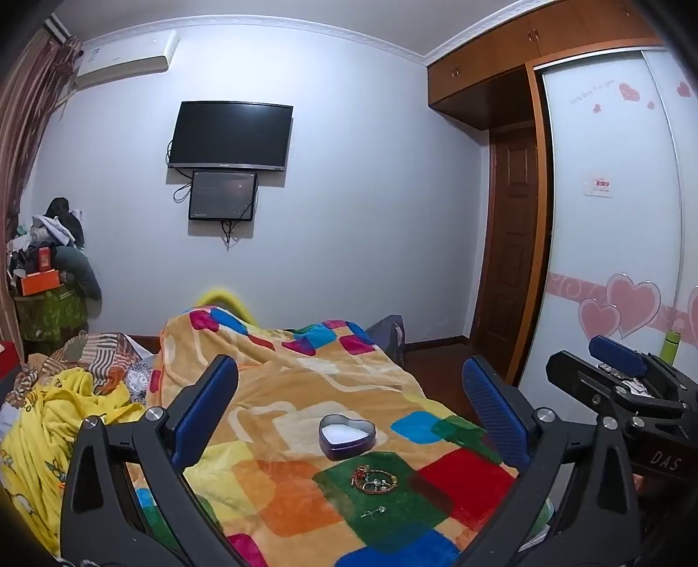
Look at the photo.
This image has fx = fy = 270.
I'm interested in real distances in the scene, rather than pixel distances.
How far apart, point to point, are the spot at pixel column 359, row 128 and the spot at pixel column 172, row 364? About 1.74 m.
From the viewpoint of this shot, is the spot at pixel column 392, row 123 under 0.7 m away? No.
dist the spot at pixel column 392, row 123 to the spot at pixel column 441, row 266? About 1.19 m.
